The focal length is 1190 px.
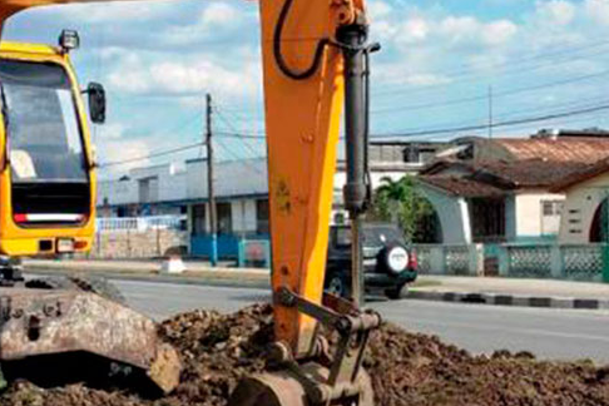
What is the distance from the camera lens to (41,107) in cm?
1014

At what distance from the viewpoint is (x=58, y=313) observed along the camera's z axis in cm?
823

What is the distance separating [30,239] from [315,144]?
4091 millimetres

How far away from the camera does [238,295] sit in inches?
1131

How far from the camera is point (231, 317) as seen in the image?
461 inches

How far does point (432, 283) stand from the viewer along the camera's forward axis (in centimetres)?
3123

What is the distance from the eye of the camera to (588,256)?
31423 millimetres

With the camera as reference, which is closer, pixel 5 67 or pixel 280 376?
pixel 280 376

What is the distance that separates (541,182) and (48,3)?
33470 mm

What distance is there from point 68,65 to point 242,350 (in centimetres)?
293

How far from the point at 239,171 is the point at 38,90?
5260 centimetres

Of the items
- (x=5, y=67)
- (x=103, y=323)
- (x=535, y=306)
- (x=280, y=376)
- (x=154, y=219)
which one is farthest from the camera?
(x=154, y=219)

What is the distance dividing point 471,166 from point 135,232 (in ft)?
81.8

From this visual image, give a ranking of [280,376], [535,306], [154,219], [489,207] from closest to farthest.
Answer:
[280,376] < [535,306] < [489,207] < [154,219]

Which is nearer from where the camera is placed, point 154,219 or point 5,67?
point 5,67

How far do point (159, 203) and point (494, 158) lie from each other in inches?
1137

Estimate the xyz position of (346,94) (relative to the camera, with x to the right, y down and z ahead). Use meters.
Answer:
(0.23, -0.59, 6.48)

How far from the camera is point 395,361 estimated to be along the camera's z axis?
942 centimetres

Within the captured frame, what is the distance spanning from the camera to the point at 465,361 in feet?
31.2

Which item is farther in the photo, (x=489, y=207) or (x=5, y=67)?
(x=489, y=207)

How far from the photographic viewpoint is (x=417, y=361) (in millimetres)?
9432

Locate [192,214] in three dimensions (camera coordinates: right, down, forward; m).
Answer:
(-6.52, 0.69, 69.05)

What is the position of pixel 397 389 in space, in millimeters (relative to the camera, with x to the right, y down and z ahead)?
(672, 1343, 8608)
